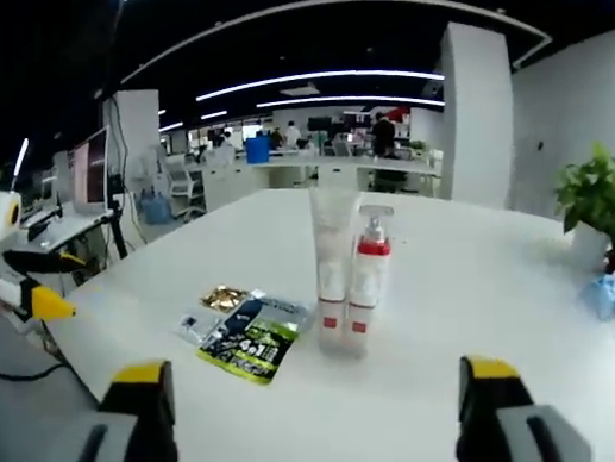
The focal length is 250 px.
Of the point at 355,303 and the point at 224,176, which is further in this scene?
the point at 224,176

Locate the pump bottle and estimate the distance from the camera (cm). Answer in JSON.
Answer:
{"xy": [365, 282], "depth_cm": 23.7}

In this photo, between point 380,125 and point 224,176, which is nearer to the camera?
point 224,176

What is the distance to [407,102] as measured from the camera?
497.9 cm

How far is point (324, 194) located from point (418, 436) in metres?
0.28

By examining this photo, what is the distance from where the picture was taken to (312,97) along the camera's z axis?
5448 mm

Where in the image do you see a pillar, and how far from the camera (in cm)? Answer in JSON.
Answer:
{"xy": [475, 122], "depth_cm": 197.1}

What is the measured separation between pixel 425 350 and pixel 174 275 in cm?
48.7

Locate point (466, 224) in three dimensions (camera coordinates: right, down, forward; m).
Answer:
(0.528, -0.031, 0.710)

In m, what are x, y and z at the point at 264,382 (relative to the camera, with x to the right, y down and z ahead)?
(-0.049, 0.168, 0.238)

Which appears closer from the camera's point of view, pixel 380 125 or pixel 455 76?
pixel 455 76

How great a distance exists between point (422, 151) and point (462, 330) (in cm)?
476.7

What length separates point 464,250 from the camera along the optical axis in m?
0.53

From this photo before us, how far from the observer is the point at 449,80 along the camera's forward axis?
209.3cm

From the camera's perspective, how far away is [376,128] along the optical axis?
388.4cm

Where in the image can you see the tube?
(331,258)

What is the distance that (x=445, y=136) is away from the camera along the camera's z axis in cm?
244.3

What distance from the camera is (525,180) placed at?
2098mm

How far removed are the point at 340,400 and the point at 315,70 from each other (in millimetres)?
5174

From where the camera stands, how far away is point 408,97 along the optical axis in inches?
191.60
